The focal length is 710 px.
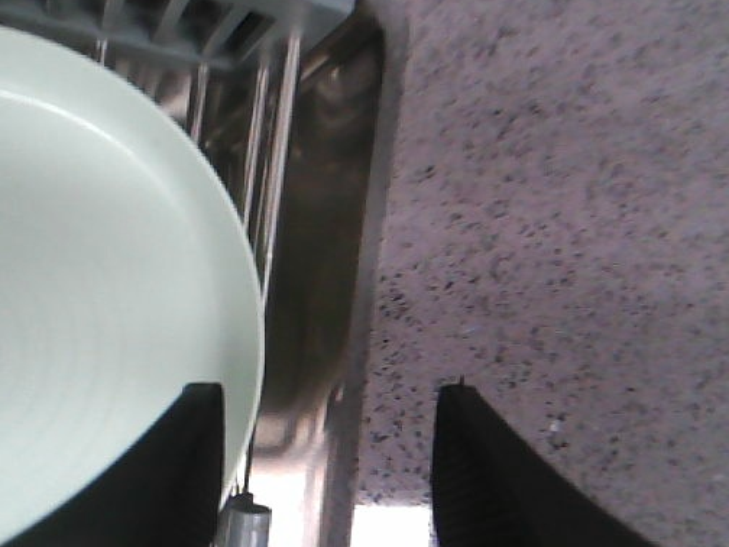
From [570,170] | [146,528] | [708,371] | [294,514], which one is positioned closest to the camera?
[146,528]

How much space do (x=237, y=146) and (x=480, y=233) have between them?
0.085 m

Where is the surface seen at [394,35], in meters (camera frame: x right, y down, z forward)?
(0.009, -0.072, 0.215)

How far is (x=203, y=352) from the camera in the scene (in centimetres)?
21.3

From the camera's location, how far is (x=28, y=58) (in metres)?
0.194

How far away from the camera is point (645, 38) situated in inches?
10.04

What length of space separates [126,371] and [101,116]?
7.6 centimetres

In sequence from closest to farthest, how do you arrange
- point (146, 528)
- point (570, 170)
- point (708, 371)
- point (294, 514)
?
point (146, 528)
point (294, 514)
point (570, 170)
point (708, 371)

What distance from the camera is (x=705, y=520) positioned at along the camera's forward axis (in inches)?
10.06

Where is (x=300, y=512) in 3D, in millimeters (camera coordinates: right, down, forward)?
(-19, 69, 208)

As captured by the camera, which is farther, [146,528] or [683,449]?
[683,449]

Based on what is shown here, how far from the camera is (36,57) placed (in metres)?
0.194

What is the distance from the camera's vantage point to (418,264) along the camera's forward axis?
215 mm

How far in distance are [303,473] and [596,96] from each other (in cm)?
15.7

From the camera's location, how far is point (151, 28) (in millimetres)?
212

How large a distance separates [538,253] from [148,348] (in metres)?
0.126

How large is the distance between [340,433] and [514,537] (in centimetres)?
13.3

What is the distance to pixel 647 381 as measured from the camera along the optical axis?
249mm

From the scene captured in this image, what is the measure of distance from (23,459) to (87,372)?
0.030 metres

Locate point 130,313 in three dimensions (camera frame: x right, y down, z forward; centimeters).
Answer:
(-7.0, 1.2, 21.3)

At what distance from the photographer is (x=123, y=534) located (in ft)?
0.238

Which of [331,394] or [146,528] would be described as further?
[331,394]

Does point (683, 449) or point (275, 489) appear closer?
point (275, 489)
